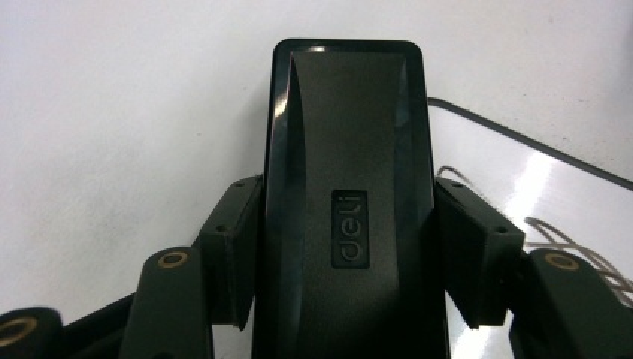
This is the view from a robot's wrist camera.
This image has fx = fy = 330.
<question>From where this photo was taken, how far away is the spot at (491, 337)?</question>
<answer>4.1 in.</answer>
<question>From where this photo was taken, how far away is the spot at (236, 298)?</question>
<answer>2.7 in.</answer>
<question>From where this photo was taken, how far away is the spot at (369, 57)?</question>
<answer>3.6 in.</answer>
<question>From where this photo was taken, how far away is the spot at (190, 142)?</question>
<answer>5.5 in.</answer>
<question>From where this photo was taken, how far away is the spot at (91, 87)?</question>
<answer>5.9 in.</answer>
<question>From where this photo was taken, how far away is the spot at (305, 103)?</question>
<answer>3.5 in.</answer>
